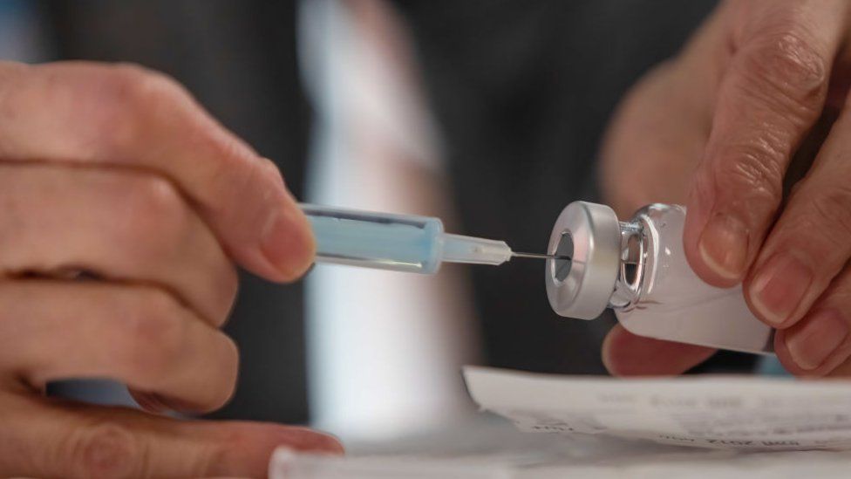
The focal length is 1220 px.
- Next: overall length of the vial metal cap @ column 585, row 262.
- 1.9 centimetres
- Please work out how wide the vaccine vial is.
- 2.2 centimetres
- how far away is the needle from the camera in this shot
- 20.6 centimetres
